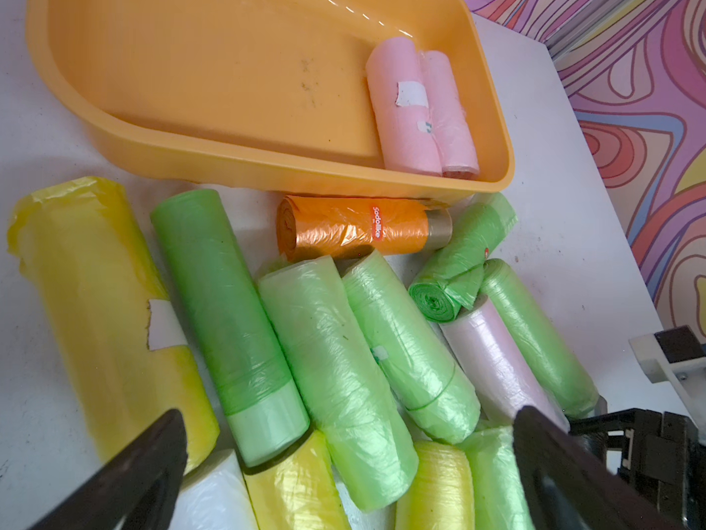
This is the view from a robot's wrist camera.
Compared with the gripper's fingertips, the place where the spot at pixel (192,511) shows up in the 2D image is lower.
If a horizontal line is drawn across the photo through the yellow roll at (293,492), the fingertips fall above it.
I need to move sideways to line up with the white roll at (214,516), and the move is 62 mm to the left.
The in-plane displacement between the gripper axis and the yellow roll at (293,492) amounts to 27 mm to the left and 96 mm down.
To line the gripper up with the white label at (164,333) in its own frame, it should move 89 mm to the left and 23 mm down.
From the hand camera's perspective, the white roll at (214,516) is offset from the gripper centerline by 89 mm down.
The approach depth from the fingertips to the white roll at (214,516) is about 21 mm.
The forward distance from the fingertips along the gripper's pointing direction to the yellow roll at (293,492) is 35 mm.
